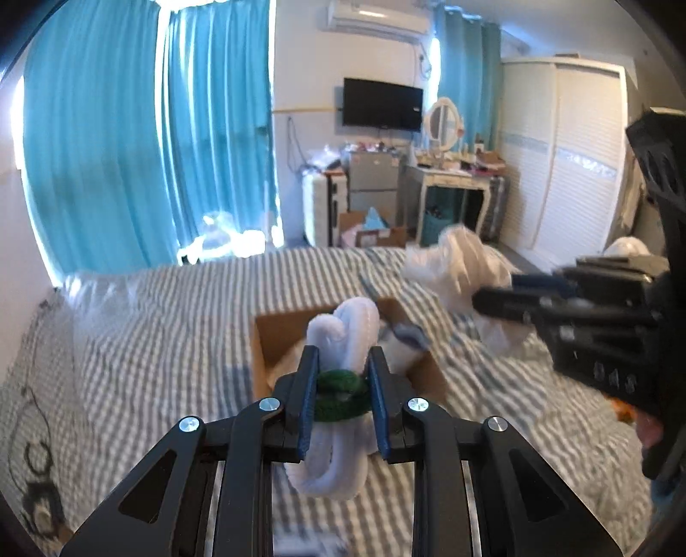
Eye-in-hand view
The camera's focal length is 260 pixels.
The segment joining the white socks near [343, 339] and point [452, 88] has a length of 269.2 centimetres.
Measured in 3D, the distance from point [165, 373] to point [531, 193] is 279.5 centimetres.
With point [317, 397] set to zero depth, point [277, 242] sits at 219.0 centimetres.
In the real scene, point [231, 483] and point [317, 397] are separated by 5.7 centimetres, point to point.
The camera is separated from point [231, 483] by 4.6 centimetres.
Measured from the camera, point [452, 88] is 176.1 centimetres away.
